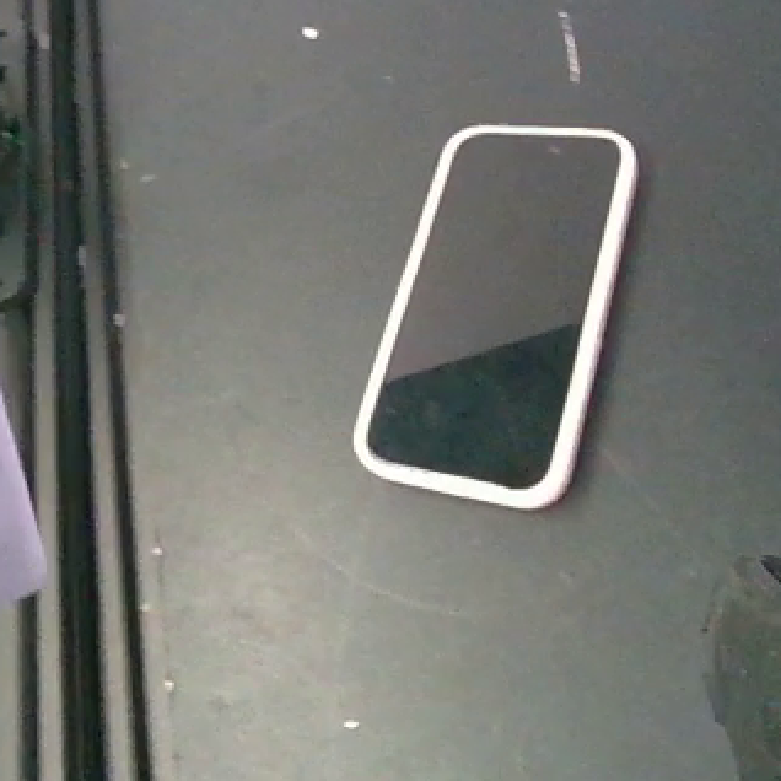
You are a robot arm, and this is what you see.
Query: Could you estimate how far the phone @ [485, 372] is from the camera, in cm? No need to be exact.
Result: 34 centimetres.
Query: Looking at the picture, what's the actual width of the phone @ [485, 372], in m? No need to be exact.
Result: 0.08 metres.
